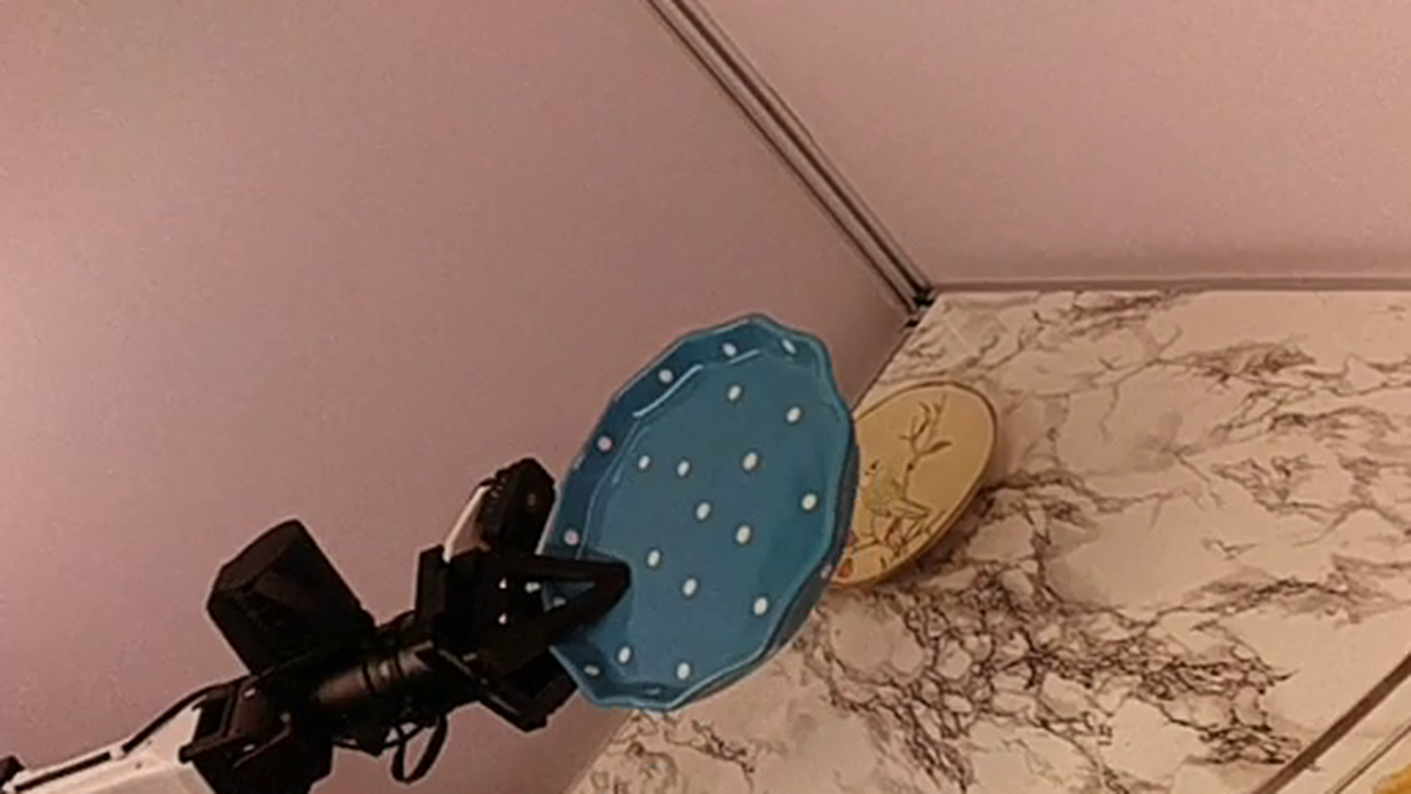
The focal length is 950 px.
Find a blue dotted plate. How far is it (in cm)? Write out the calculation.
Position in the image: (717, 473)
Opposite edges: (600, 705), (805, 335)
Apparent size = sqrt((805 - 600)^2 + (705 - 335)^2) = 423 px
Physical size: about 19.5 cm
Distance from the camera = focal length * physical size / apparent size = 950 * 19.5 / 423 = 43.8 cm
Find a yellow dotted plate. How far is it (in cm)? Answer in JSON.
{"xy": [929, 432], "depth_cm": 77.1}
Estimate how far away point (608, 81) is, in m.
0.816
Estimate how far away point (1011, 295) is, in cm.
85.7
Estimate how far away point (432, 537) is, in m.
0.753
